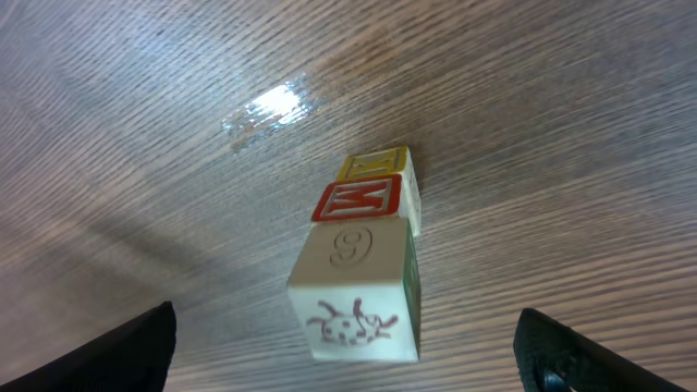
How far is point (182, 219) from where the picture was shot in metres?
0.209

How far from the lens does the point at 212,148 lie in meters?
0.181

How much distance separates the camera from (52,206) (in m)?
0.227

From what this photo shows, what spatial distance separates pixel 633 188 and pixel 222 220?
201 mm

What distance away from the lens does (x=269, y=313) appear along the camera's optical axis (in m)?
0.233

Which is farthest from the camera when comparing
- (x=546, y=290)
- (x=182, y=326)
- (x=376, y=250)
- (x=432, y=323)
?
(x=182, y=326)

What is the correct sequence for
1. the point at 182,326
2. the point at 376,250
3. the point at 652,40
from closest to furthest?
the point at 376,250, the point at 652,40, the point at 182,326

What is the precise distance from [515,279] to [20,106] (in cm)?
28.5

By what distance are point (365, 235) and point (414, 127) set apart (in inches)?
2.76

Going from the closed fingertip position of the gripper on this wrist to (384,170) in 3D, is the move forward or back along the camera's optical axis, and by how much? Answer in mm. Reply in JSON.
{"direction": "forward", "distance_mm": 43}

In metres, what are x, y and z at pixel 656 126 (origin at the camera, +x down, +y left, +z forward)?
(-0.026, -0.121, 0.136)

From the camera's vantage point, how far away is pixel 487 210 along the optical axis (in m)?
0.167

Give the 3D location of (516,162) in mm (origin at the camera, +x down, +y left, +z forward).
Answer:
(-14, -75, 153)

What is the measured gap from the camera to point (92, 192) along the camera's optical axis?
0.214 m

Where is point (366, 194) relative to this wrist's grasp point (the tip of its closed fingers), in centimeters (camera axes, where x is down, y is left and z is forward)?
(-3.5, -0.8, 2.9)

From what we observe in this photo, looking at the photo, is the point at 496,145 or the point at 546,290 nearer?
the point at 496,145

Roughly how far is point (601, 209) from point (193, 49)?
7.73 inches

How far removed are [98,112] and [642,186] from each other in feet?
0.858

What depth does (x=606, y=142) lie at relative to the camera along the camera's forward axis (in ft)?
0.465

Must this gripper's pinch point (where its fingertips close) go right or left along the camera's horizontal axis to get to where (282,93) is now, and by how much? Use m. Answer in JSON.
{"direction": "left", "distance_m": 0.028}

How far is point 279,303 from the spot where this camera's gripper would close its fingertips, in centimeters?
14.2

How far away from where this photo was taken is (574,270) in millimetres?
173

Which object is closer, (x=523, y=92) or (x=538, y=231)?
(x=523, y=92)

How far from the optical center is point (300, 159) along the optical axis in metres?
0.174

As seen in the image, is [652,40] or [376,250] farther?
[652,40]

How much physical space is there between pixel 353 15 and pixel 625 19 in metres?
0.096

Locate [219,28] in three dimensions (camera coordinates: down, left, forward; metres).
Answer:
(-0.072, 0.054, 0.152)
